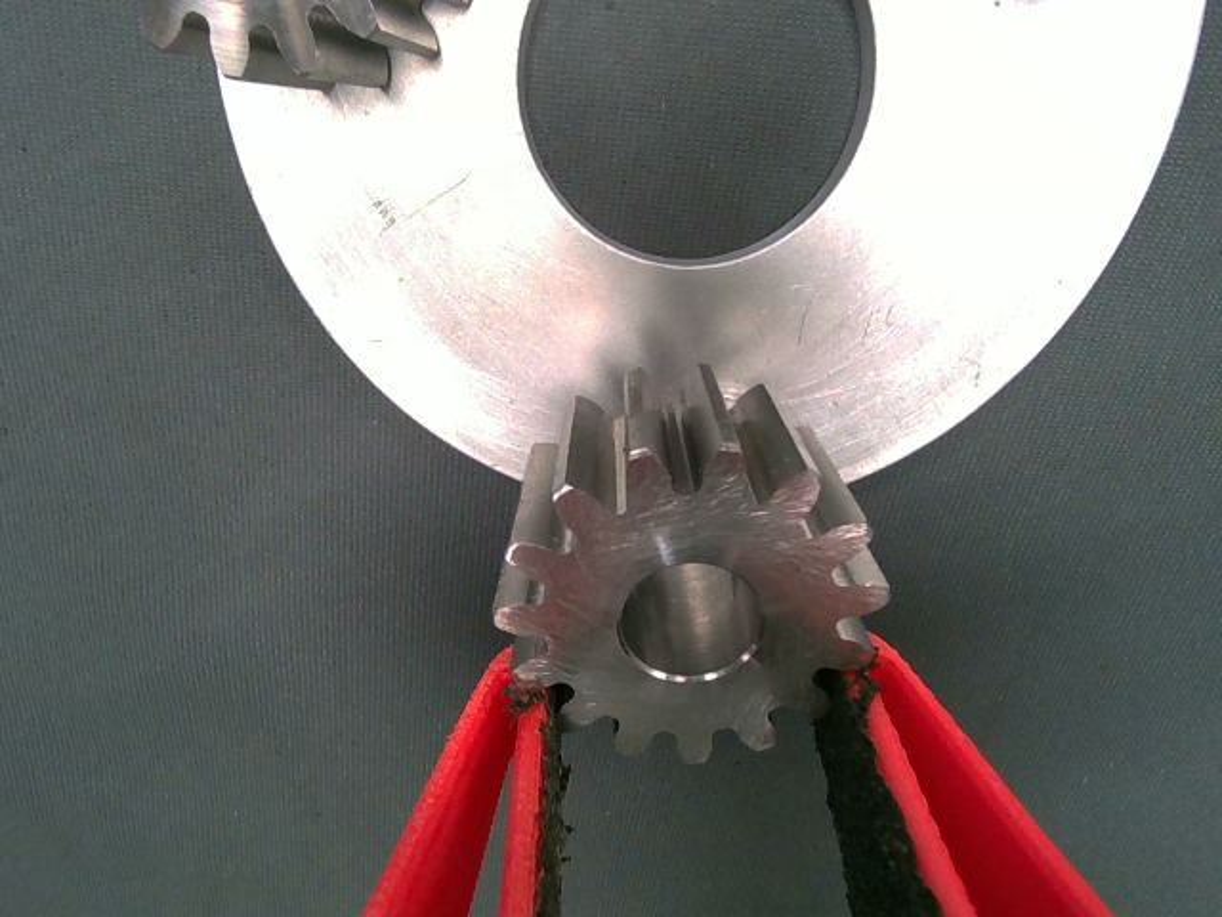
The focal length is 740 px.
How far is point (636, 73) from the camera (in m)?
0.107
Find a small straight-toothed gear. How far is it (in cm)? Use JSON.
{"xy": [287, 42], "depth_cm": 7.7}
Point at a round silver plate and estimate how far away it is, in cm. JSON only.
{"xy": [1016, 123], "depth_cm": 10.2}
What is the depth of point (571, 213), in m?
0.113
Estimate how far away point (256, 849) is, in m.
0.178
